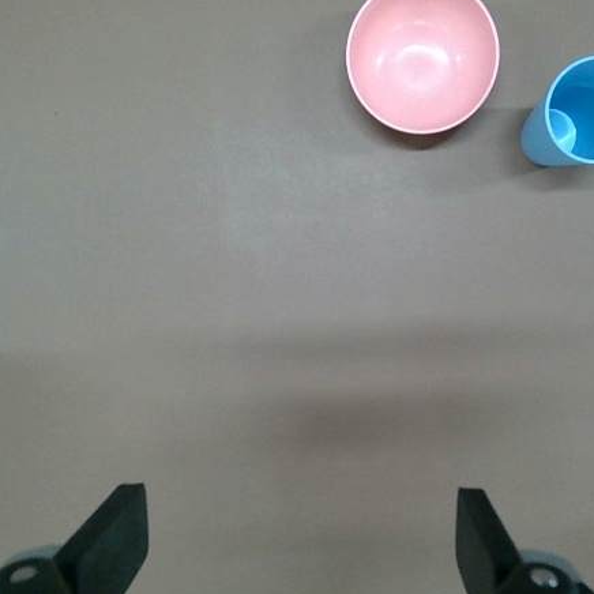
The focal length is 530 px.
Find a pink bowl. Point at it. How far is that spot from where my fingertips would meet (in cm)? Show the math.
Where the fingertips would meet: at (306, 499), depth ~ 16.4 cm
Pink bowl: at (424, 36), depth ~ 49.4 cm
Forward = object depth - fingertip depth = 49.4 - 16.4 = 33.0 cm
Right of the fingertips ~ 8.9 cm
Down from the fingertips ~ -31.6 cm
Distance = sqrt(forward**2 + right**2 + down**2) = sqrt(33.0**2 + 8.9**2 + (-31.6)**2) = 46.5 cm
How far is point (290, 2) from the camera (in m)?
0.511
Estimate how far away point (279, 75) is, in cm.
51.9
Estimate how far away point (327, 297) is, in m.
0.542
